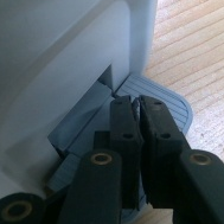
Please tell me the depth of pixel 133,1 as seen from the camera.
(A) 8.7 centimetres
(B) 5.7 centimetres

A

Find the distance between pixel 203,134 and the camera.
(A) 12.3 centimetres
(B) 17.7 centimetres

A

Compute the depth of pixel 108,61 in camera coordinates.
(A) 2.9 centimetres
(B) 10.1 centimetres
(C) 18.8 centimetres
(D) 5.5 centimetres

B

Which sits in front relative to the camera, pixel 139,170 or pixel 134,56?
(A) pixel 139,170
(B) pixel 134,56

A

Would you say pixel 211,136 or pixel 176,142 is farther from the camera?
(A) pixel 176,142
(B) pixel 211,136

B

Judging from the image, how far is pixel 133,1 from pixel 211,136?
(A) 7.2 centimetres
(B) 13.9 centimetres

A

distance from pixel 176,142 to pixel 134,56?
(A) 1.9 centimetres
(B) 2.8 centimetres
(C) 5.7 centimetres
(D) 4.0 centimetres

C

